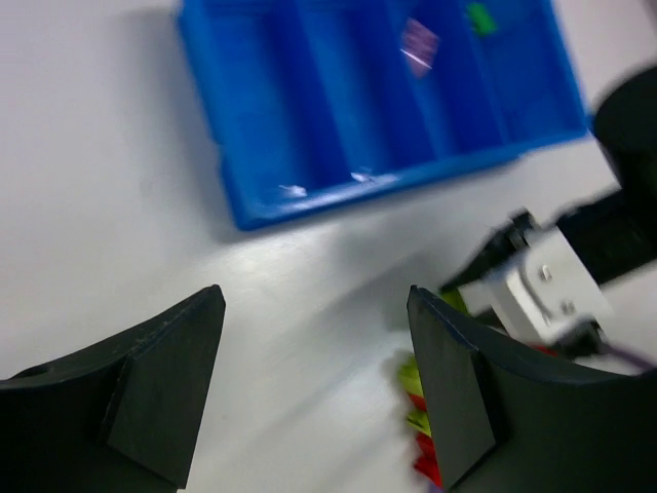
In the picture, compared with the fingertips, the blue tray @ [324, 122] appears higher.
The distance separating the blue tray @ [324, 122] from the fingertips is 21.7 cm.
